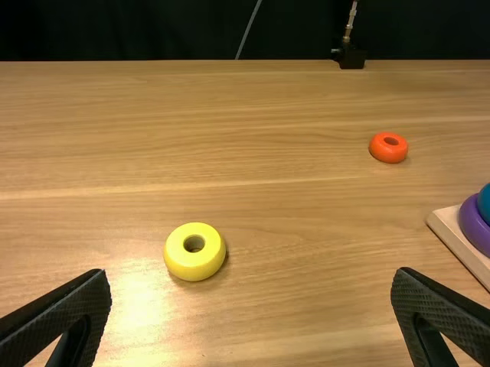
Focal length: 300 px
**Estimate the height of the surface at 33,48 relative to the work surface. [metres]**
Its height is 0.020 m.

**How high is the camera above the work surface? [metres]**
It's 0.212 m up.

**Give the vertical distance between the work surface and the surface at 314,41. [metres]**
Its height is 0.033 m.

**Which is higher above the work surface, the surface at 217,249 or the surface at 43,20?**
It's the surface at 43,20.

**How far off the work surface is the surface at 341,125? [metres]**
Its height is 0.000 m.

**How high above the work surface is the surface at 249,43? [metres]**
Its height is 0.029 m.

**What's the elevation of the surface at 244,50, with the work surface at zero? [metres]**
Its height is 0.015 m.

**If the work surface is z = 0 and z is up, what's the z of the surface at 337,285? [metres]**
It's 0.000 m up.

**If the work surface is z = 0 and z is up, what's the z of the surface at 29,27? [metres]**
Its height is 0.053 m.

